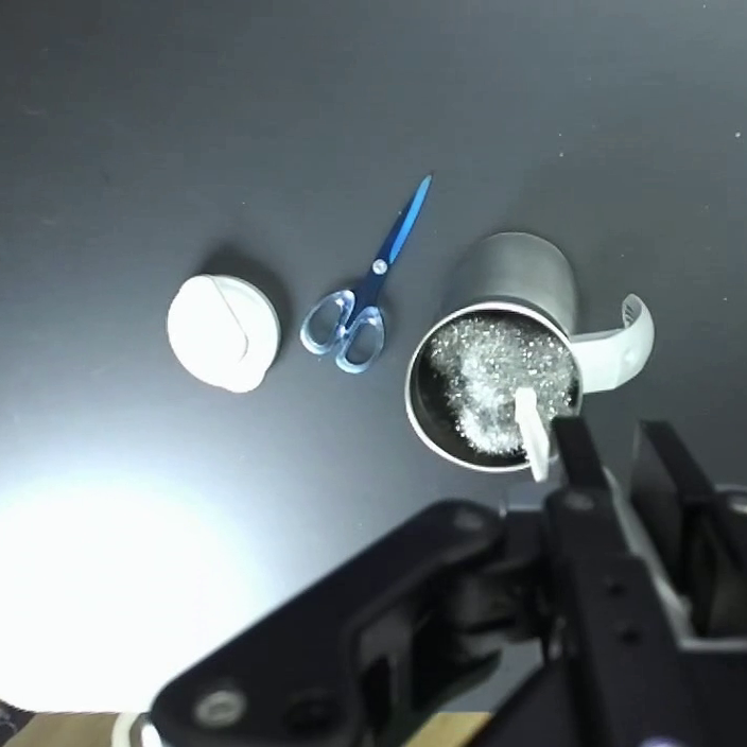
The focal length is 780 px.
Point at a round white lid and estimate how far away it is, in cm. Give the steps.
Position in the image: (224, 319)
Edge pixels: (169, 313), (277, 349)
Size in pixels = sqrt((277 - 169)^2 + (349 - 313)^2) = 114 px
Actual size: about 8.9 cm
Depth = focal length * actual size / size in pixels = 780 * 8.9 / 114 = 60.9 cm
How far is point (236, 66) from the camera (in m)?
0.556
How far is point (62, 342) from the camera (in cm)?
63.7
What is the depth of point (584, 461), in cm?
14.7
